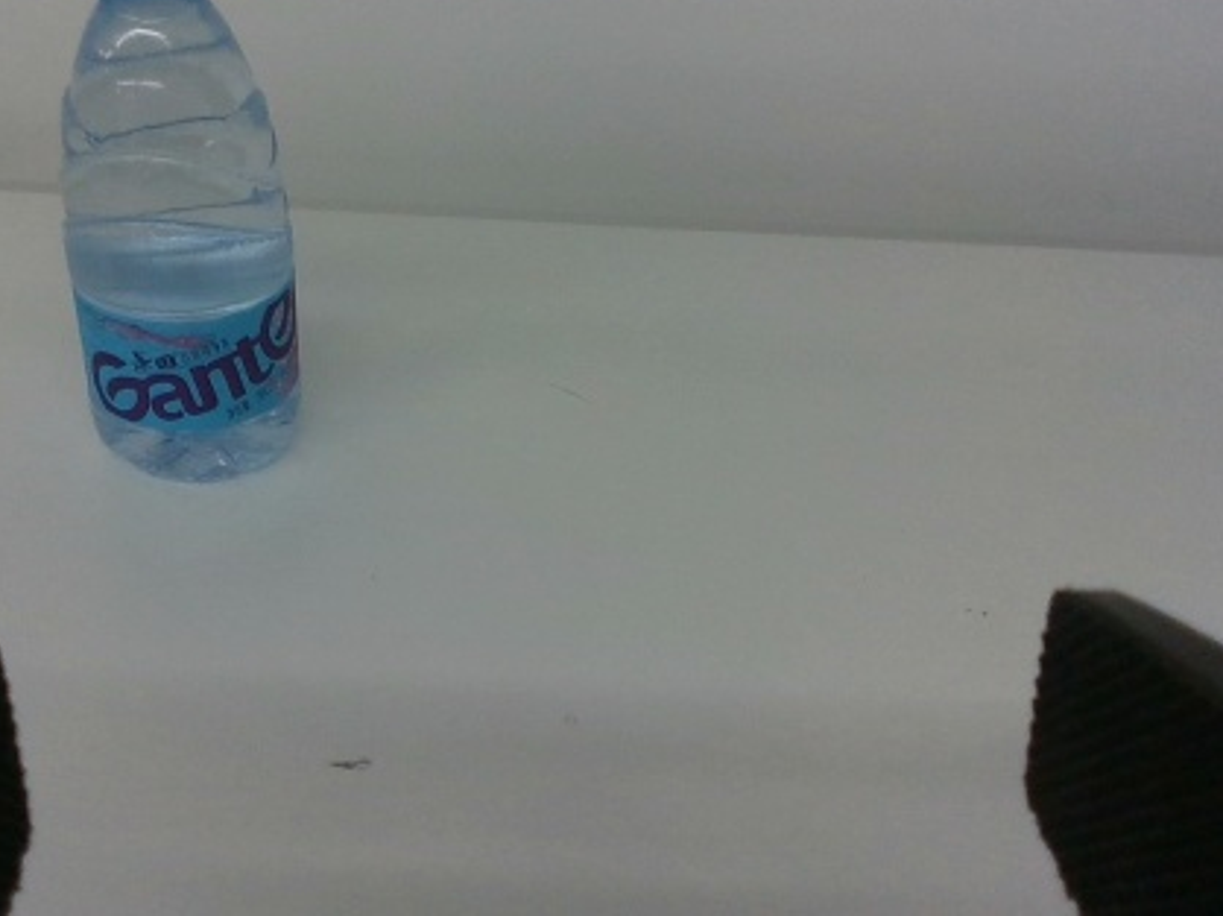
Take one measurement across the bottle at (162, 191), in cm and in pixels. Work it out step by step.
Physical span: about 6.1 cm
Edges: (65, 198), (281, 184)
Apparent span = sqrt((281 - 65)^2 + (198 - 184)^2) = 216 px
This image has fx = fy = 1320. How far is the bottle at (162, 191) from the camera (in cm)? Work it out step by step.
Depth = focal length * physical span / apparent span = 1320 * 6.1 / 216 = 37.3 cm
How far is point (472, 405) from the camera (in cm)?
46.3
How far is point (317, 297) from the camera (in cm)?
52.4
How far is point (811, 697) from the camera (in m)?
0.350
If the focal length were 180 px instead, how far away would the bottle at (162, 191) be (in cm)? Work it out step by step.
Depth = focal length * physical span / apparent span = 180 * 6.1 / 216 = 5.1 cm
